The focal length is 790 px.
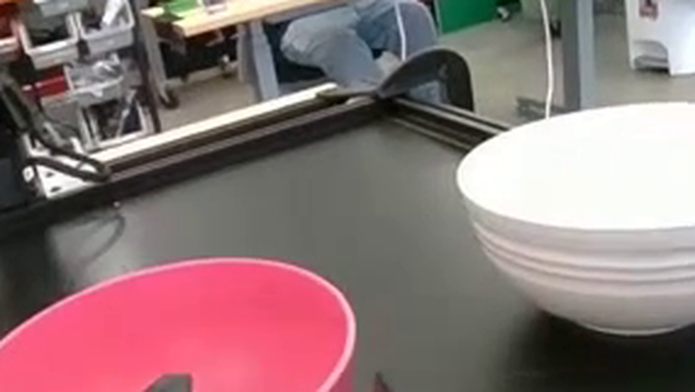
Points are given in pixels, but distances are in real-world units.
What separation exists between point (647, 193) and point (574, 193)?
34 millimetres

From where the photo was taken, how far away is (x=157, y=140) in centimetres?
77.4

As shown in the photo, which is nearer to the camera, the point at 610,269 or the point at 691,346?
the point at 610,269

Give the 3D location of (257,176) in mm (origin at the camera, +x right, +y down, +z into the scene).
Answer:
(-78, -16, 668)

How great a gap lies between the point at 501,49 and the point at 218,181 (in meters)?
3.441

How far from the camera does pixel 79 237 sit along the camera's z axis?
1.985 feet

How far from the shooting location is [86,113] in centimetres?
216.2

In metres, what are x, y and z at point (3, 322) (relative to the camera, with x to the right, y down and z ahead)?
(-0.227, 0.083, 0.486)

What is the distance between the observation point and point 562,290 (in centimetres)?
35.1

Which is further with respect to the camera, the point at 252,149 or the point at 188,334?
the point at 252,149

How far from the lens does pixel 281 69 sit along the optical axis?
9.614ft

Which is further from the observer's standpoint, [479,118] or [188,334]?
[479,118]

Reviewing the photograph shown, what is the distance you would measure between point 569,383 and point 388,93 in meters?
0.448

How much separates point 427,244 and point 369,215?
66 millimetres

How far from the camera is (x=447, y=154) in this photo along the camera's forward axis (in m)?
0.640

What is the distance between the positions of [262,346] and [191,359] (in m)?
0.036

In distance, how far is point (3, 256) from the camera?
0.598 meters

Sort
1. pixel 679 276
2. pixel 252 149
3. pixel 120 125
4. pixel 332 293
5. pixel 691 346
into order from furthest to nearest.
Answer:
pixel 120 125 → pixel 252 149 → pixel 691 346 → pixel 679 276 → pixel 332 293

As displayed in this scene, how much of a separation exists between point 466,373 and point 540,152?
13.5 centimetres

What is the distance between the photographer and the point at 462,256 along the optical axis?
0.479 metres

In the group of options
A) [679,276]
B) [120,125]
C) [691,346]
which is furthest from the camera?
[120,125]

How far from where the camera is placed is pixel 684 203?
1.393ft

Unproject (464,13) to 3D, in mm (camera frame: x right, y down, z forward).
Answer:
(576, -937, 4337)
